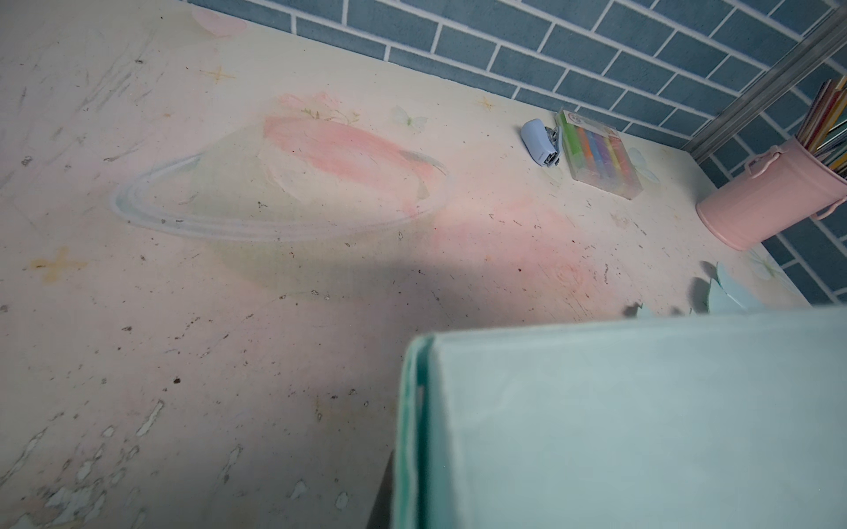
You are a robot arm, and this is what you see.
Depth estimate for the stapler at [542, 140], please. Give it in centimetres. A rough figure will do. 38 centimetres
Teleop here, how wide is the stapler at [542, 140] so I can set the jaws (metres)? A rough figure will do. 0.05 metres
